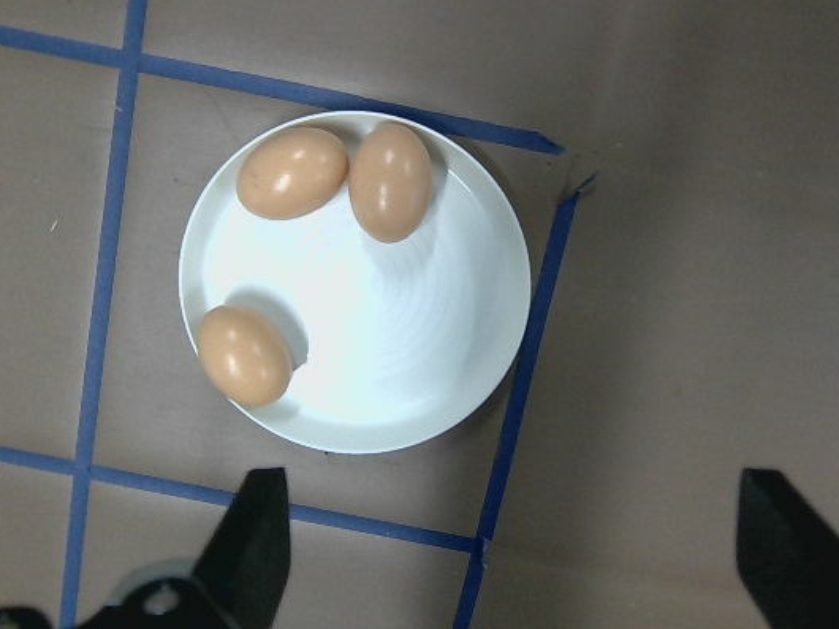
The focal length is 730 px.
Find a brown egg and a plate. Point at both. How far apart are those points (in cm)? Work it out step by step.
Brown egg: pixel (239, 347), depth ~ 37.7 cm
Plate: pixel (402, 331), depth ~ 40.2 cm
Gap in the image plane ~ 8.3 cm
Depth gap = 40.2 - 37.7 = 2.5 cm
Distance = sqrt(gap in the image plane**2 + depth gap**2) = sqrt(8.3**2 + 2.5**2) = 8.7 cm
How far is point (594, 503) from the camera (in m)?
0.424
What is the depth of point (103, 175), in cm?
39.4
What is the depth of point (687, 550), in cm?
42.9
